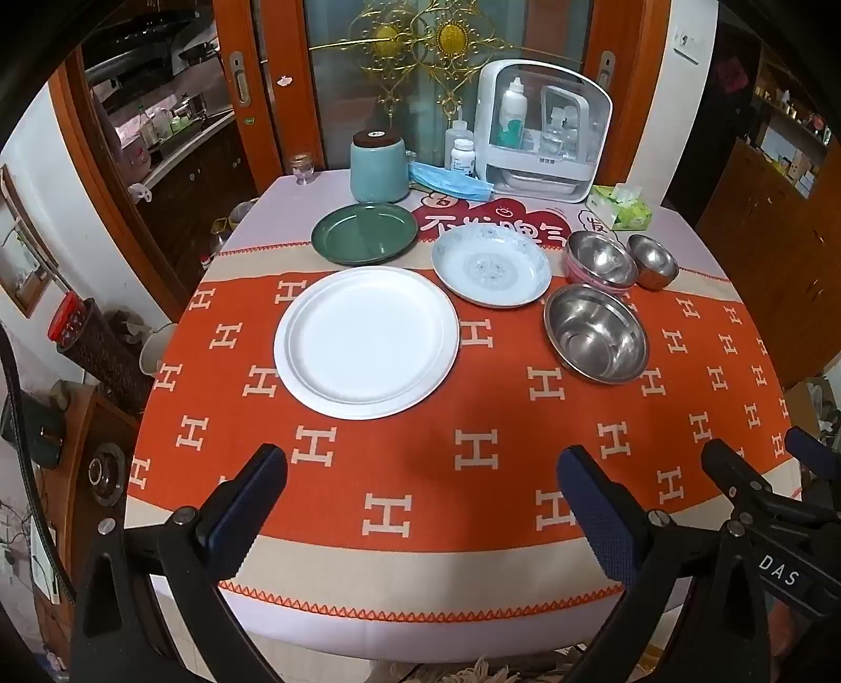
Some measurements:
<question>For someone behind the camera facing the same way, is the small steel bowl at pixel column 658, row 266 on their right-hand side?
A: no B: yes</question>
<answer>B: yes</answer>
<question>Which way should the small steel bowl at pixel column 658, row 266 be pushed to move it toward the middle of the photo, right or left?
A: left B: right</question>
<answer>A: left</answer>
